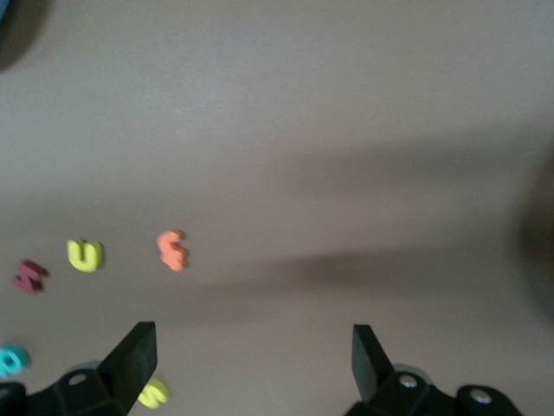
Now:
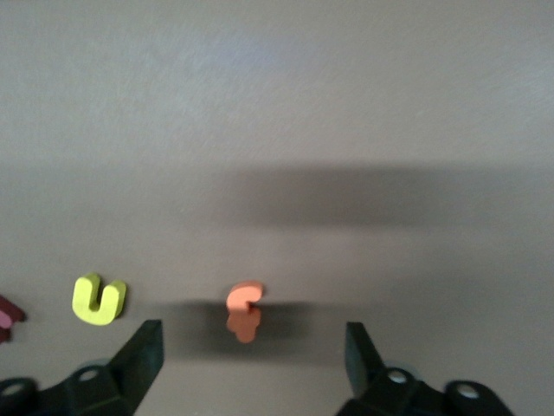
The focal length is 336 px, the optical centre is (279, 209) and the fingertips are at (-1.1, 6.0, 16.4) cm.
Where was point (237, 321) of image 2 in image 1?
[167, 256]
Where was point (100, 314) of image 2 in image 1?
[88, 264]
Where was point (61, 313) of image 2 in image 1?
[66, 266]
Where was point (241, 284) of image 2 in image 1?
[166, 231]
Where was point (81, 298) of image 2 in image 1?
[73, 254]
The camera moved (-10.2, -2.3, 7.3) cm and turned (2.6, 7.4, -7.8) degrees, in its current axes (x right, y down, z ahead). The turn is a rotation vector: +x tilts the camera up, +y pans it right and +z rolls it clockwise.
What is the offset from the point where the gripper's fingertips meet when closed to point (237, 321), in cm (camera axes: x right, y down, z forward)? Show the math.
In image 1: (167, 256)
Lens distortion: small
Without the rotation = (167, 256) rotated by (-2.6, -7.4, 7.8) degrees = (109, 255)
Disparity in x = 109 - 237 = -128 px
Pixels from centre = 109 - 279 = -170 px
Depth = (focal length · move right - pixels from centre · move ahead) / disparity = (336 · (-10.2) - (-170) · 7.3) / (-128) = (-3427.2 - (-1241)) / (-128) = -2186.2 / (-128) = 17.1 cm
Right of the camera = (x - centre x) · depth / focal length = (237 - 279) · 17.1 / 336 = -2.1 cm
Down from the camera = (y - centre y) · depth / focal length = (321 - 209) · 17.1 / 336 = 5.7 cm
Offset = (right, down, depth) - fingertips = (-2.1, 5.7, 17.1) - (-1.1, 6.0, 16.4) = (-1.0, -0.3, 0.7) cm
If I closed now, would that point be between the fingertips? maybe
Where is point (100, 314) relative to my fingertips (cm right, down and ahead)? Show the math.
In image 1: (88, 264)
Lens distortion: small
Without the rotation = (88, 264) rotated by (-2.6, -7.4, 7.8) degrees = (16, 253)
Disparity in x = 16 - 100 = -84 px
Pixels from centre = 16 - 279 = -263 px
Depth = (focal length · move right - pixels from centre · move ahead) / disparity = (336 · (-10.2) - (-263) · 7.3) / (-84) = (-3427.2 - (-1919.9)) / (-84) = -1507.3 / (-84) = 17.9 cm
Right of the camera = (x - centre x) · depth / focal length = (100 - 279) · 17.9 / 336 = -9.5 cm
Down from the camera = (y - centre y) · depth / focal length = (314 - 209) · 17.9 / 336 = 5.6 cm
Offset = (right, down, depth) - fingertips = (-9.5, 5.6, 17.9) - (-1.1, 6.0, 16.4) = (-8.4, -0.4, 1.5) cm
If I closed now, would that point be between the fingertips? no
